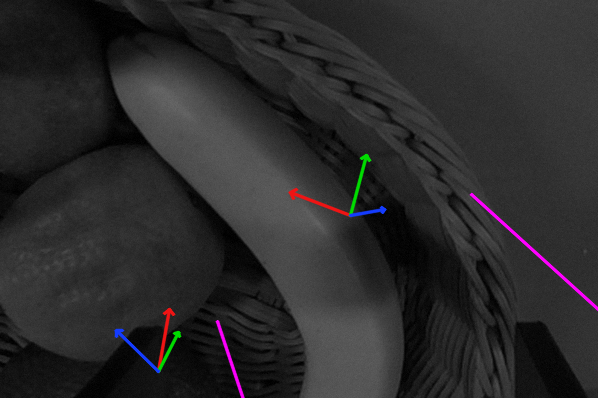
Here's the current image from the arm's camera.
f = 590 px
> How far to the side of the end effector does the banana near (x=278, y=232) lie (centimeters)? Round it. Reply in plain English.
Roughly 2 cm to the left.
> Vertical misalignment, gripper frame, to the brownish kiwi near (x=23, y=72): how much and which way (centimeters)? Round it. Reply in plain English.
Nudge it 7 cm up.
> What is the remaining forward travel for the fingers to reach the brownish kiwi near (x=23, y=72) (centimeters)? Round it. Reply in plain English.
The brownish kiwi near (x=23, y=72) is 3 cm ahead.
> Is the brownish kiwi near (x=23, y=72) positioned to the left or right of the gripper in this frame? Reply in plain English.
Going by the photo, left.
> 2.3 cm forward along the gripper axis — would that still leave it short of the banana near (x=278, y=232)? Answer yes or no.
Yes.
